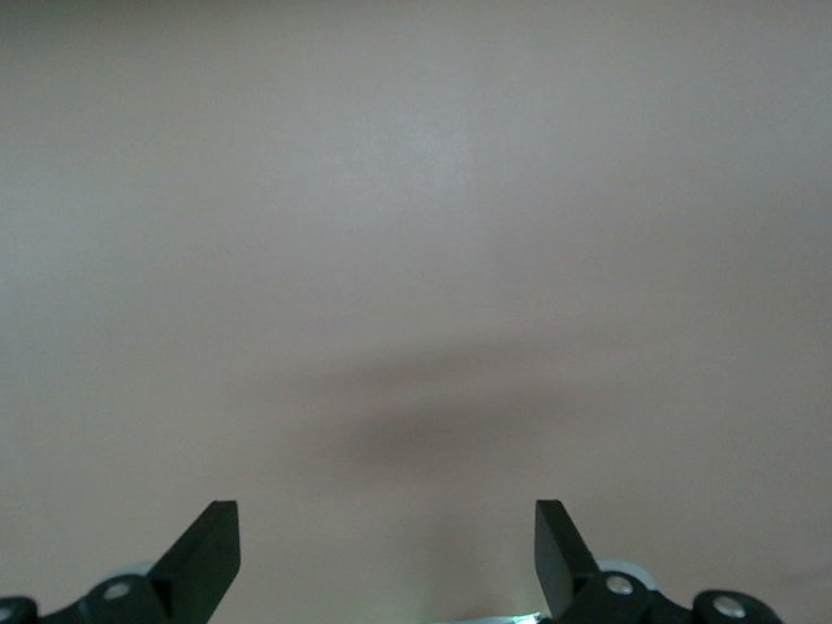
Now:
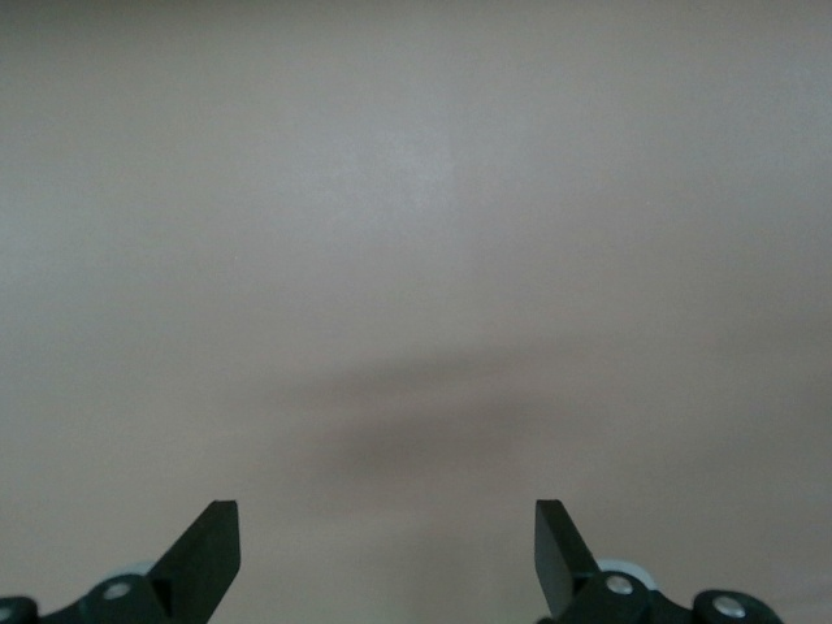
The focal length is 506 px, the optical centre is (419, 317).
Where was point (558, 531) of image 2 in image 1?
on the gripper
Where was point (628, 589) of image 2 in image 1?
on the gripper
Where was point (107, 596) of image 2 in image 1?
on the gripper
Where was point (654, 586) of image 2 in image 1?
on the gripper
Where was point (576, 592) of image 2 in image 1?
on the gripper
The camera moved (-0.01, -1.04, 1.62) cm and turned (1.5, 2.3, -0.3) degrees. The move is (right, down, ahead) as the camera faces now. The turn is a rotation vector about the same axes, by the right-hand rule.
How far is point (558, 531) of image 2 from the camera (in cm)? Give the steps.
Same point in image 1: it moves with the camera, so can't triangulate
Depth by eye ≈ 12.8 cm
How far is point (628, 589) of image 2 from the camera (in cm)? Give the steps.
Same point in image 1: it moves with the camera, so can't triangulate
Depth by eye ≈ 10.1 cm
